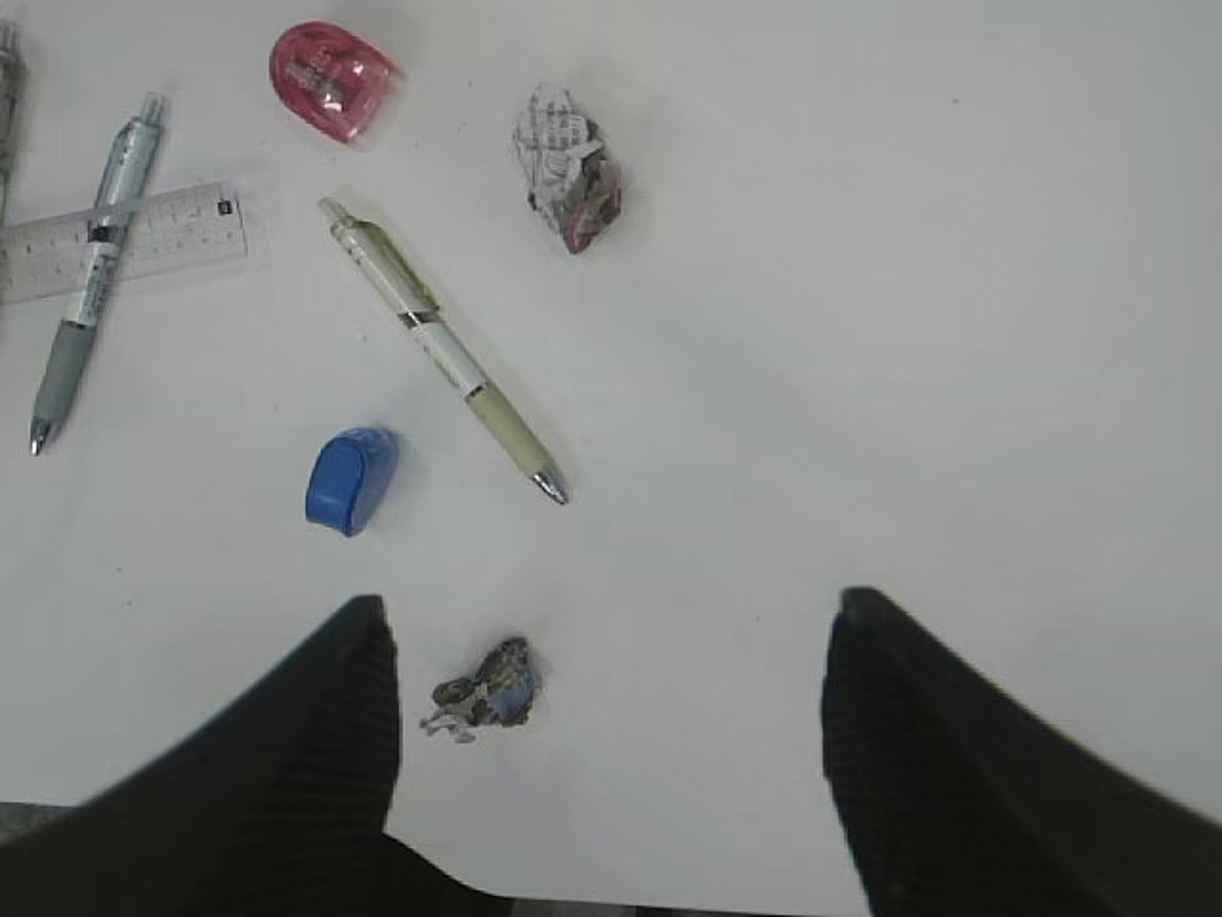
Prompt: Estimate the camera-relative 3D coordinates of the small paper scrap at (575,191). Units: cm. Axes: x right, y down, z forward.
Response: (-1.4, -8.2, 33.4)

